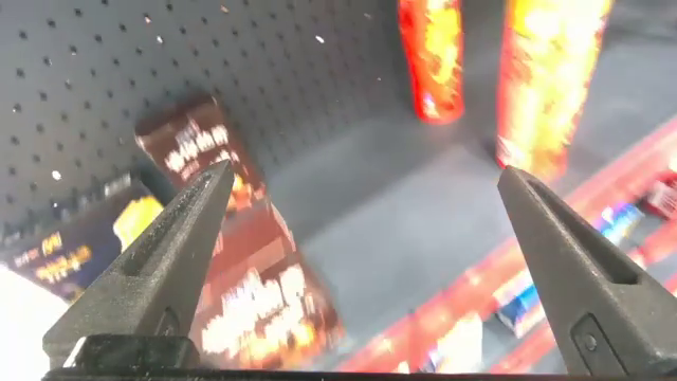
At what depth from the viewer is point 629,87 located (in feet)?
1.513

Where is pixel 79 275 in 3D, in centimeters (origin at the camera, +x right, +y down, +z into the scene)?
(-29.3, 9.3, 38.6)

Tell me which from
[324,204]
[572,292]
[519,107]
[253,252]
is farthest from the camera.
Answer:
[324,204]

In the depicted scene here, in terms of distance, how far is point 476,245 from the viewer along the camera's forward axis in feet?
1.120

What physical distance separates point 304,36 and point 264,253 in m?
0.305

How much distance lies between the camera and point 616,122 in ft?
1.380

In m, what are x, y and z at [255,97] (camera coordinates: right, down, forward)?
(-0.107, -0.122, 0.441)

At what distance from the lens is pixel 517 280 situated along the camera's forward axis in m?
0.340

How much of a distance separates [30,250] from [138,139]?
0.165 meters

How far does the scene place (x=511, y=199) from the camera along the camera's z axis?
0.112 m

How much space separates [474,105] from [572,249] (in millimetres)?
471

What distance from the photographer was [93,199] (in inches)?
14.83

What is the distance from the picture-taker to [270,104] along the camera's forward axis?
45.7 centimetres

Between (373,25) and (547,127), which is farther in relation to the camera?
(373,25)

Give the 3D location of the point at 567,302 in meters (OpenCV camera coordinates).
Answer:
(0.055, 0.026, 0.083)

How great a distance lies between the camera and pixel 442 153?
0.449 meters

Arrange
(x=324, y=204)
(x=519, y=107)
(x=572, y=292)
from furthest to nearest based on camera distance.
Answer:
1. (x=324, y=204)
2. (x=519, y=107)
3. (x=572, y=292)

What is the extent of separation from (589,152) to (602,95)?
0.408 ft

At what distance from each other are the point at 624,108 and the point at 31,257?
709 millimetres

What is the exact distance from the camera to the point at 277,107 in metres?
0.464

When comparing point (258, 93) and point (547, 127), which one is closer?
point (547, 127)

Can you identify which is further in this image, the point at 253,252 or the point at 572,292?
the point at 253,252

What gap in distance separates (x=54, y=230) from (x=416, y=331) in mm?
384
